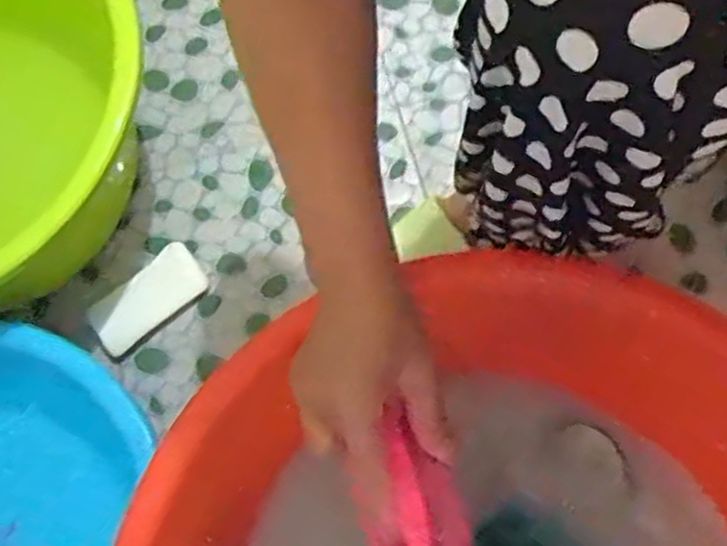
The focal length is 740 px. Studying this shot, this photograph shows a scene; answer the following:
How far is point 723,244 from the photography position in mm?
645

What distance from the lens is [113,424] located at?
624mm

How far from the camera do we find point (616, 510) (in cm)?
54.8

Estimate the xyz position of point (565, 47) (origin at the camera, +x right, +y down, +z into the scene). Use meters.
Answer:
(0.063, -0.070, 0.231)

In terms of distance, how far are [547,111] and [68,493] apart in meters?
0.513

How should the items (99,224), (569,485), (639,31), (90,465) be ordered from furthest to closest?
(99,224) > (90,465) > (569,485) > (639,31)

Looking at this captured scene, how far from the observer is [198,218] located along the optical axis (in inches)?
26.83

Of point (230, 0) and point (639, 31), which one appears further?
point (230, 0)

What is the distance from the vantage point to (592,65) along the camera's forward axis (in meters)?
0.231

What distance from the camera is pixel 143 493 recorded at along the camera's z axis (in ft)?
1.434

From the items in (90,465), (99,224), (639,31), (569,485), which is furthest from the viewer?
(99,224)

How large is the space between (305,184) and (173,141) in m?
0.335

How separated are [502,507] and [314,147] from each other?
299 mm

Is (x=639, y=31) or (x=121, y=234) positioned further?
(x=121, y=234)

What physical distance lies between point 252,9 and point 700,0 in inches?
9.40

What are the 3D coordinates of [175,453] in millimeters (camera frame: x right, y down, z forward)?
(-115, 110, 447)

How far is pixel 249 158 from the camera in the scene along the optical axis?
0.699m

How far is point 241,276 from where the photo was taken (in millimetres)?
662

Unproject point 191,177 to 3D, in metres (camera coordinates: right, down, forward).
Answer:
(-0.164, -0.091, 0.699)

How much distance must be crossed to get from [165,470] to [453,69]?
472mm

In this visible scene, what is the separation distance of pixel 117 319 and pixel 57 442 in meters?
0.112

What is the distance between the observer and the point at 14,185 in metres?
1.012
